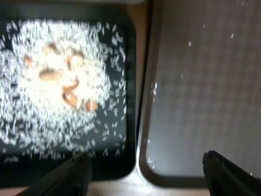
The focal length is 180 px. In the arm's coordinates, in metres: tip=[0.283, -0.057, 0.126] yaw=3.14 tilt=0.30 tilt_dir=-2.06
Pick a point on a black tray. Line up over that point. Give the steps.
Black tray: at (0, 166)
Where the gripper would land: (130, 105)
Error right in the picture ≈ -0.160 m
Error up in the picture ≈ -0.074 m
Picture right, in the arm's axes = (cos(yaw), sin(yaw)) = (cos(3.14), sin(3.14)) = (-1.000, 0.002)
Picture up, in the arm's axes = (-sin(yaw), cos(yaw)) = (-0.002, -1.000)
Move = error right × picture right + error up × picture up = -0.160 × (-1.000, 0.002) + (-0.074) × (-0.002, -1.000) = (0.160, 0.074) m
Target = tip + move = (0.283, -0.057) + (0.160, 0.074) = (0.443, 0.017) m
Distance to move = √(0.160² + 0.074²) = 0.176 m
Lined up already (within 0.02 m)? 0.176 ≥ 0.02, so no
